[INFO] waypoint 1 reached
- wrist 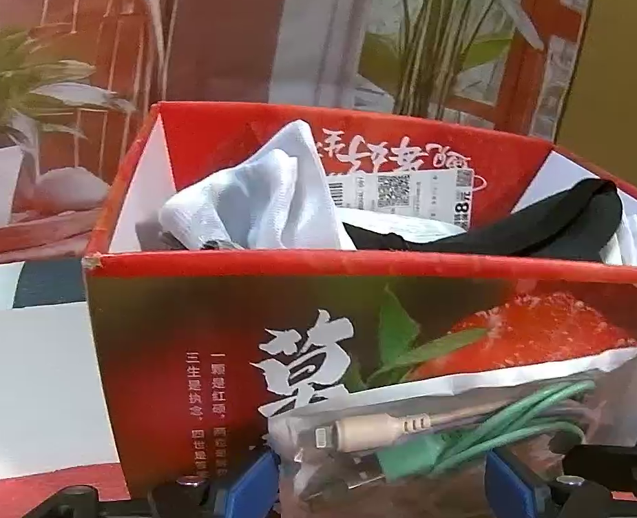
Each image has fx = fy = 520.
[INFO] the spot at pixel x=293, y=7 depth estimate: 47.7 centimeters.
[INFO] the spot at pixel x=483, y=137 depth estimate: 36.3 centimeters.
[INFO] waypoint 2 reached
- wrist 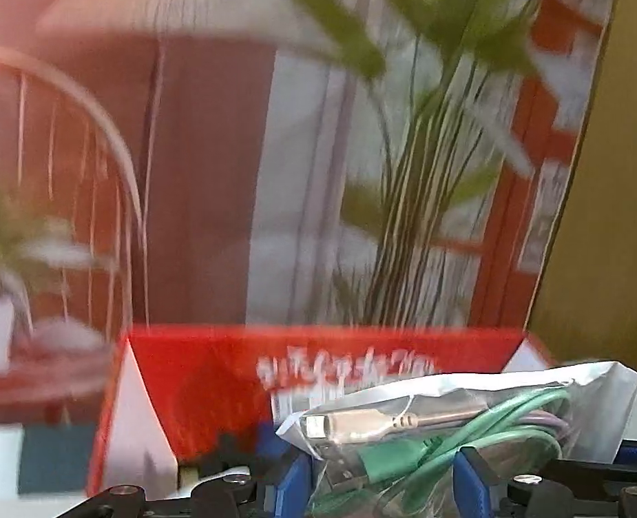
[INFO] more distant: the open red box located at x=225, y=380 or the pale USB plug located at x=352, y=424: The open red box.
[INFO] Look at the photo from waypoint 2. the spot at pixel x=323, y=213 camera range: 53.9 centimeters.
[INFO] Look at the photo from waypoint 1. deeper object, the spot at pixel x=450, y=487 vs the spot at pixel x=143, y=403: The spot at pixel x=450, y=487.
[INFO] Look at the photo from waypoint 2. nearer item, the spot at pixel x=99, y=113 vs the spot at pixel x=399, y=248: The spot at pixel x=99, y=113.
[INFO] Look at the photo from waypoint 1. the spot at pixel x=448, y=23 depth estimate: 52.4 centimeters.
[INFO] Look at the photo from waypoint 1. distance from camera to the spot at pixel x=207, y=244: 17.4 centimeters.
